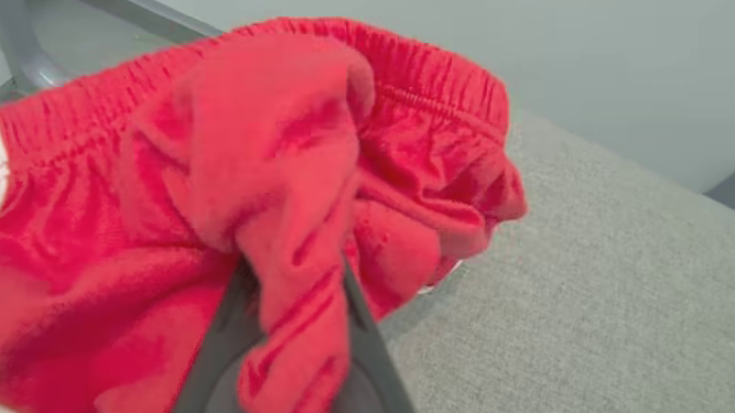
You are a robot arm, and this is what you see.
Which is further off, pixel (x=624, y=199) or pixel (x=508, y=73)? Pixel (x=508, y=73).
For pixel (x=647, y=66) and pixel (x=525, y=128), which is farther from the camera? Pixel (x=647, y=66).
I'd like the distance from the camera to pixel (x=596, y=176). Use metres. Approx. 0.342 m.
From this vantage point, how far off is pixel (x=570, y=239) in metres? Approx. 0.303 m.
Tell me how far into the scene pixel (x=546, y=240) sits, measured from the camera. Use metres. Approx. 0.299 m.
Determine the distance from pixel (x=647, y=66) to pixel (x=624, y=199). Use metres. Approx. 0.319 m.
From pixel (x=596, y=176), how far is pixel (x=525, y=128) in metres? Approx. 0.050 m.
